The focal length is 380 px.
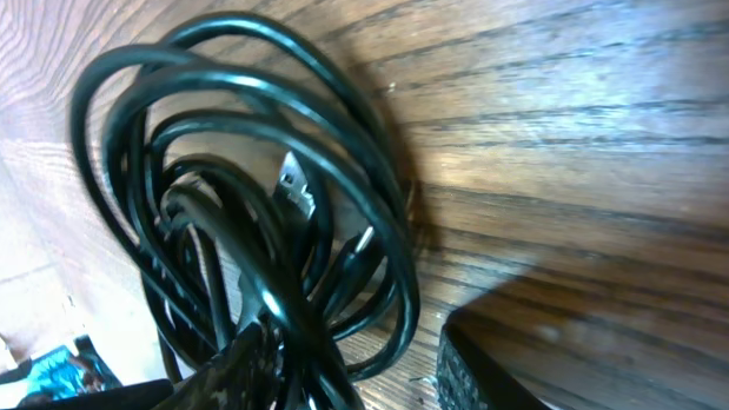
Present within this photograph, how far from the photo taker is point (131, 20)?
0.147m

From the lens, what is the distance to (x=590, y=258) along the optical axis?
6.7 cm

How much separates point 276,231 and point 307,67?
39 millimetres

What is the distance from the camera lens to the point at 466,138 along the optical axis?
0.074 m

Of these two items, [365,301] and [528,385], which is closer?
[528,385]

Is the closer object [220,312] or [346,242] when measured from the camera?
[346,242]

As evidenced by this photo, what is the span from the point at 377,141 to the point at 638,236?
0.050m

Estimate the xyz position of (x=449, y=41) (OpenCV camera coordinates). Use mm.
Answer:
(16, -30, 70)

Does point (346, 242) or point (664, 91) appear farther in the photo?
point (346, 242)

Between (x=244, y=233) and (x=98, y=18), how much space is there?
0.148m

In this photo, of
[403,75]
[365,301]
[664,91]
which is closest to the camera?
[664,91]

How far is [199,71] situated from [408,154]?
5.0 cm

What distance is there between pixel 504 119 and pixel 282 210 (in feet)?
0.189

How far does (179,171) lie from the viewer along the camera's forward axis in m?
0.110

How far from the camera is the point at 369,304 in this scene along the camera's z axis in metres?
0.099

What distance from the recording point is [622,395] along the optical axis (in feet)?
0.238

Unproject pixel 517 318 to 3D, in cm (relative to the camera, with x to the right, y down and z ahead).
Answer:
(3.3, 2.4, 8.1)

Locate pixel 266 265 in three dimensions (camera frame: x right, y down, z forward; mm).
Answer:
(-22, 14, 86)

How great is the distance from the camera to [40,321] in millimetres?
709

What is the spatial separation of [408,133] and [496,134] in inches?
0.77

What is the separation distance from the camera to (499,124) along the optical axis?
69 millimetres

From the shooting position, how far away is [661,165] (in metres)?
0.056

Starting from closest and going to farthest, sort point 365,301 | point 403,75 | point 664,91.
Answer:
point 664,91
point 403,75
point 365,301
